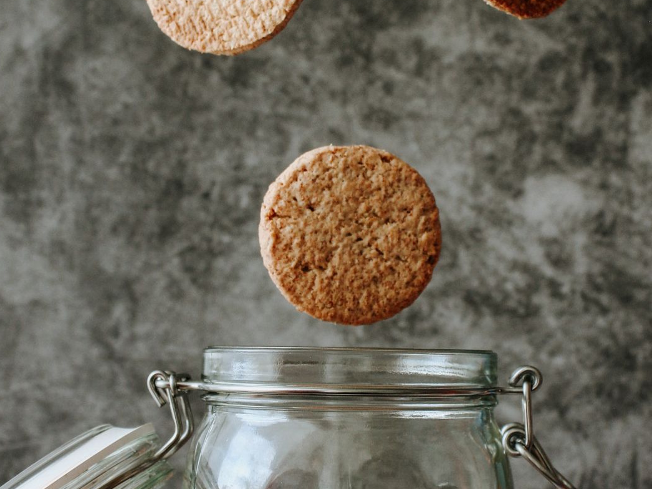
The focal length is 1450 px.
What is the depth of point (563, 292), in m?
0.707
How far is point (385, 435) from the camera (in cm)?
48.0
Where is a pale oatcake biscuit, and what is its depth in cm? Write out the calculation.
Pixel: (349, 233)
Edge pixels: (266, 192), (431, 274)
Size in the image = sqrt((431 - 266)**2 + (274 - 192)**2) = 184 px
Actual size ~ 6.7 cm
Distance from the camera = focal length * actual size / size in the image = 1450 * 6.7 / 184 = 52.8 cm
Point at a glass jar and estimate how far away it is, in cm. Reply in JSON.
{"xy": [347, 481], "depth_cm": 46.9}
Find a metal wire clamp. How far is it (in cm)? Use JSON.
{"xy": [538, 455], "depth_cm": 49.7}
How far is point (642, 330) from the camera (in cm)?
70.6
